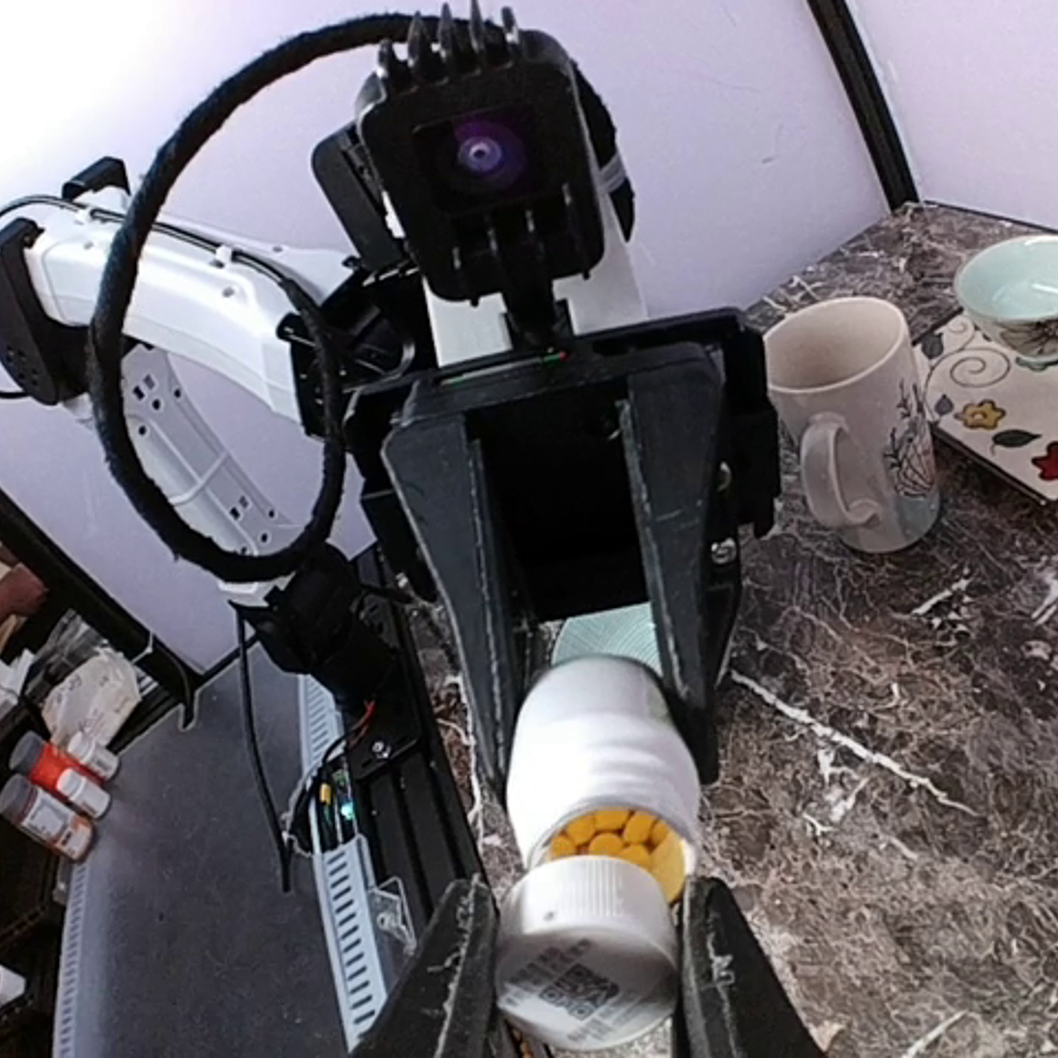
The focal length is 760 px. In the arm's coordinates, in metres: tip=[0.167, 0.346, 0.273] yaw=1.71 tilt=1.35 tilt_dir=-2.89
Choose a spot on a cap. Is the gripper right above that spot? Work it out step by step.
Cap: pixel (587, 942)
Spot straight below the gripper: (586, 914)
Offset right in the image ≈ 0.006 m
Offset up in the image ≈ -0.009 m
Image right, in the arm's axes = (cos(yaw), sin(yaw)) = (cos(1.71), sin(1.71)) = (-0.139, 0.990)
Image up, in the arm's axes = (-sin(yaw), cos(yaw)) = (-0.990, -0.139)
Move = offset right · image right + offset up · image up = 0.006 · (-0.139, 0.990) + (-0.009) · (-0.990, -0.139) = (0.008, 0.007) m
New position = tip + move = (0.167, 0.346) + (0.008, 0.007) = (0.175, 0.353) m
Length of the move = √(0.008² + 0.007²) = 0.011 m
Lined up (within 0.02 m)? 0.011 < 0.02, so yes
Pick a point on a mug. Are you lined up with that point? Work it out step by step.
Mug: pixel (871, 375)
Spot straight below the gripper: (586, 914)
Offset right in the image ≈ 0.097 m
Offset up in the image ≈ 0.287 m
Image right, in the arm's axes = (cos(yaw), sin(yaw)) = (cos(1.71), sin(1.71)) = (-0.139, 0.990)
Image up, in the arm's axes = (-sin(yaw), cos(yaw)) = (-0.990, -0.139)
Move = offset right · image right + offset up · image up = 0.097 · (-0.139, 0.990) + 0.287 · (-0.990, -0.139) = (-0.298, 0.056) m
New position = tip + move = (0.167, 0.346) + (-0.298, 0.056) = (-0.131, 0.402) m
Length of the move = √((-0.298)² + 0.056²) = 0.303 m
Lined up (within 0.02 m)? 0.303 ≥ 0.02, so no
